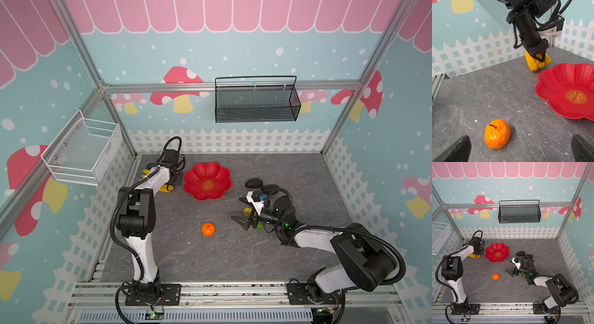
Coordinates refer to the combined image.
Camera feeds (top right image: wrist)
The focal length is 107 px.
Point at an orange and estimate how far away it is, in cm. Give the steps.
Position in the image: (496, 134)
Opposite edges: (484, 132), (509, 136)
Apparent span = √((509 - 484)² + (136 - 132)²) = 25 px
Physical span ≈ 5.7 cm
Depth = focal length × physical span / apparent span = 107 × 5.7 / 25 = 24.4 cm
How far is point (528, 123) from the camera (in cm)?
29.4
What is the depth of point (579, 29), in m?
0.573
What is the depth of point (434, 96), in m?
0.449
